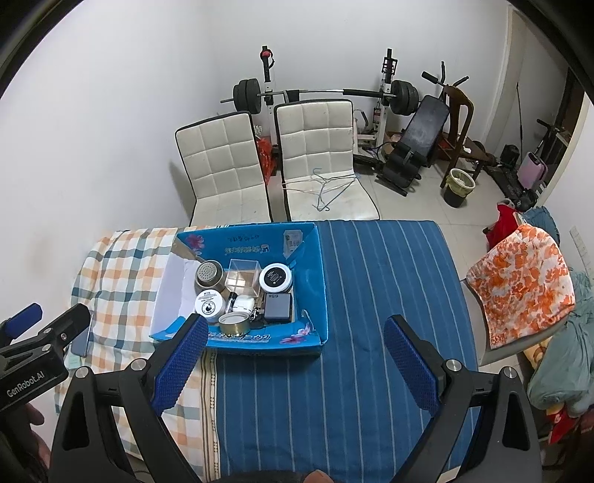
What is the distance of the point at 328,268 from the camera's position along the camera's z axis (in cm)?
53.9

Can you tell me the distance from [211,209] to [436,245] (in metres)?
1.04

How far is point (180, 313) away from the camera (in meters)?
0.47

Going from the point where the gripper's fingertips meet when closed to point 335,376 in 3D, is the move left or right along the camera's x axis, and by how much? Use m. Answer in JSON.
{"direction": "right", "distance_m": 0.080}

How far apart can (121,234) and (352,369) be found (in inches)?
32.97

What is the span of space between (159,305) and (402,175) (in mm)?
1798

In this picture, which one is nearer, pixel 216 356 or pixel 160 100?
pixel 216 356

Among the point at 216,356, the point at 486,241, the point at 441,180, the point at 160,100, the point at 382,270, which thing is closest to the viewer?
the point at 216,356

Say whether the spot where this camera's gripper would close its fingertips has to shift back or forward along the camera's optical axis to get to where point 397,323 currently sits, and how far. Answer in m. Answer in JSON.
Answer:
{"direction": "back", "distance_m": 0.029}

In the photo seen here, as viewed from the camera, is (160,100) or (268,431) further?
(160,100)

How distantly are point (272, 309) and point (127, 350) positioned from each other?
0.41 metres

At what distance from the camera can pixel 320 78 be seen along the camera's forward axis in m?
1.59

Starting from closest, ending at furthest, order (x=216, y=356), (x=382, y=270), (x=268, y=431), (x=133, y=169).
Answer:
(x=268, y=431) → (x=216, y=356) → (x=382, y=270) → (x=133, y=169)

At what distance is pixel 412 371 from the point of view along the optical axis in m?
0.08

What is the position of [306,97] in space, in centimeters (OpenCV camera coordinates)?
(10.7, -133.5, 165.3)

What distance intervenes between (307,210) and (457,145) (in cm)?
149.9

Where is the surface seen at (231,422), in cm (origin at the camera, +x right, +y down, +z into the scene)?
(-12.7, 34.4, 35.4)

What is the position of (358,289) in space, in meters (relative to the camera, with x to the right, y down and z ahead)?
(0.147, 0.086, 0.504)

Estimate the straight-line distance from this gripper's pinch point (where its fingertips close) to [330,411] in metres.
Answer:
0.36

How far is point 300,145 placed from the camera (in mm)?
1072

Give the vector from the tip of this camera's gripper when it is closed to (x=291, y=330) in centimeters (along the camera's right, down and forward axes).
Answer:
(-0.6, 11.4, 29.7)

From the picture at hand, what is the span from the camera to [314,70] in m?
1.53

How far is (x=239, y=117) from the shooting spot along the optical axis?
92.6 centimetres

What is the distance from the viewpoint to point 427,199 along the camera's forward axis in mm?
1655

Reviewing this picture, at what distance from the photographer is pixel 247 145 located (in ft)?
3.38

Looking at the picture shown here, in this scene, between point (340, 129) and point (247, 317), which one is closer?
point (247, 317)

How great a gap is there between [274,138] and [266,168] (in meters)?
0.45
